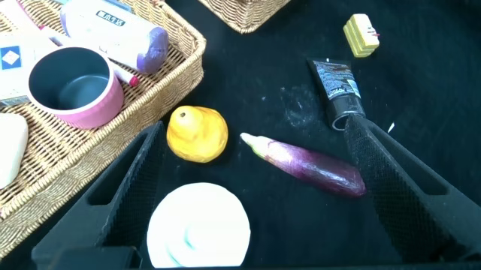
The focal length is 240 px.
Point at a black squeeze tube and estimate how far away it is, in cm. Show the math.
Position in the image: (331, 70)
Opposite edges: (322, 95), (355, 83)
Apparent span = √((355 − 322)² + (95 − 83)²) = 35 px
Actual span ≈ 5.2 cm
Distance = focal length × actual span / apparent span = 240 × 5.2 / 35 = 35.7 cm
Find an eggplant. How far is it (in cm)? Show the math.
Position in the image: (325, 172)
Opposite edges: (297, 178), (308, 150)
Apparent span = √((308 − 297)² + (178 − 150)²) = 30 px
Actual span ≈ 3.8 cm
Distance = focal length × actual span / apparent span = 240 × 3.8 / 30 = 30.4 cm
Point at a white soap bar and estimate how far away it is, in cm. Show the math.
Position in the image: (13, 134)
Opposite edges: (13, 114), (13, 178)
Apparent span = 178 − 114 = 64 px
Actual span ≈ 7.3 cm
Distance = focal length × actual span / apparent span = 240 × 7.3 / 64 = 27.4 cm
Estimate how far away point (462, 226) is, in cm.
6.5
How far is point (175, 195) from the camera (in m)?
0.258
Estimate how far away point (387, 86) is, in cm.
40.1
